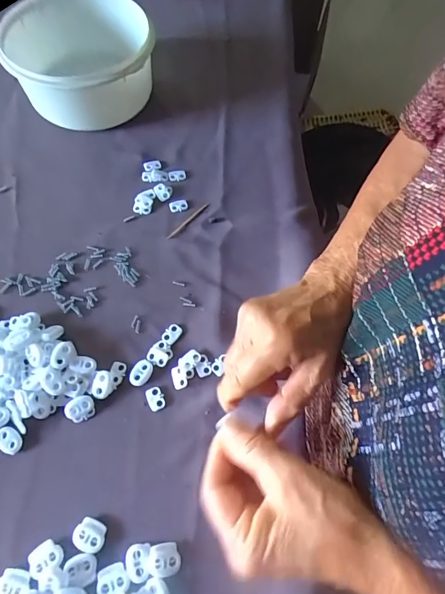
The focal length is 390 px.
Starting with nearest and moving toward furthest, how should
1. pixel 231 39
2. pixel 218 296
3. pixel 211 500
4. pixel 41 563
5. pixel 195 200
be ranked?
pixel 211 500
pixel 41 563
pixel 218 296
pixel 195 200
pixel 231 39

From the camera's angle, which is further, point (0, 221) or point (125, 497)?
point (0, 221)

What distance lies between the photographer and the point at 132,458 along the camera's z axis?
30.9 cm

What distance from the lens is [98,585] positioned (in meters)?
0.272

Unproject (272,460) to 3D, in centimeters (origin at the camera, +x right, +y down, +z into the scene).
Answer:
(3.0, 9.7, 23.3)

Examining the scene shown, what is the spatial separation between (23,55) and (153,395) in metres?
0.431

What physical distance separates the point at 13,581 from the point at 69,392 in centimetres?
12.6

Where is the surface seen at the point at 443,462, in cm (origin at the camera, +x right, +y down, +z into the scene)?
(10.2, 7.6, 18.1)

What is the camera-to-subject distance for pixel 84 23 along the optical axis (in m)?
0.438

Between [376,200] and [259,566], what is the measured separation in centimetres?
26.5

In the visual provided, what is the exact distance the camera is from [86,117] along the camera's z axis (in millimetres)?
407

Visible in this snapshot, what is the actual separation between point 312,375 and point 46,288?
25.2 centimetres

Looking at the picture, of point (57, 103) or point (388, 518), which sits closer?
point (388, 518)

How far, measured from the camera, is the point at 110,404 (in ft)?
1.062

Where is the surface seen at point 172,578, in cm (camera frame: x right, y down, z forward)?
(-3.5, 19.5, 27.5)

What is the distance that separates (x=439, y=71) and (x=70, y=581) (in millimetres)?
425

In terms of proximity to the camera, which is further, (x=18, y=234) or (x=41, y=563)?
(x=18, y=234)

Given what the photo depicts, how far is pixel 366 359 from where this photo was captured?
259 millimetres

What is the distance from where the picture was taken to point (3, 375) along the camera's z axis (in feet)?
1.025

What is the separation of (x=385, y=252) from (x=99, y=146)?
0.345 meters

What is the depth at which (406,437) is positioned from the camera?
8.06 inches

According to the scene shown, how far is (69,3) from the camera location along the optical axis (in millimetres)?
414

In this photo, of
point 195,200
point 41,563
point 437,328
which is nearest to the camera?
point 437,328
